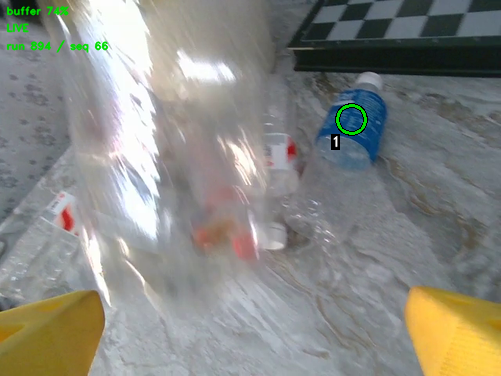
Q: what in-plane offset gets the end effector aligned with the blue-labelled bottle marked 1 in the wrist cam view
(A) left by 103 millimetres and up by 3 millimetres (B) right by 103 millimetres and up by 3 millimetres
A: B
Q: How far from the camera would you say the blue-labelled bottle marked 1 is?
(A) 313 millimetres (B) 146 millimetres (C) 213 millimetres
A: A
